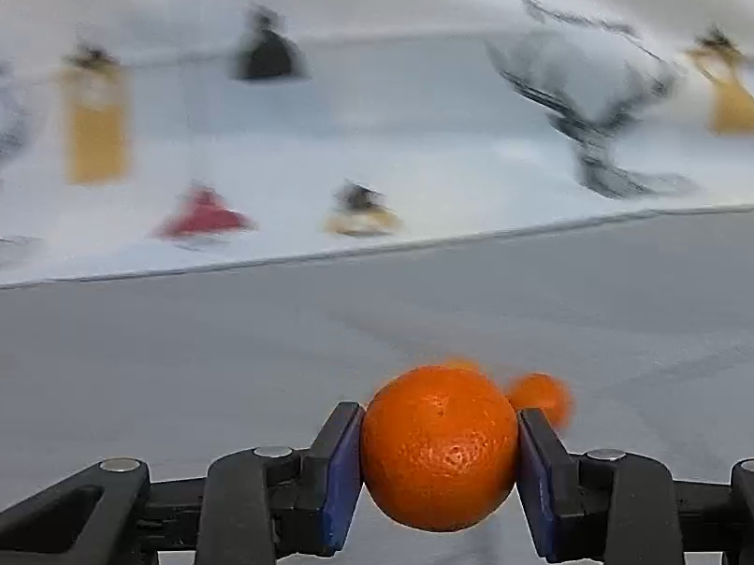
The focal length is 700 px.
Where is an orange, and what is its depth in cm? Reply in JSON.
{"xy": [441, 448], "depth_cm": 12.1}
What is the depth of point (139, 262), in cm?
53.6
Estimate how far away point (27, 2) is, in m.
0.535
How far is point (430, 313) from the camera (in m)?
0.485
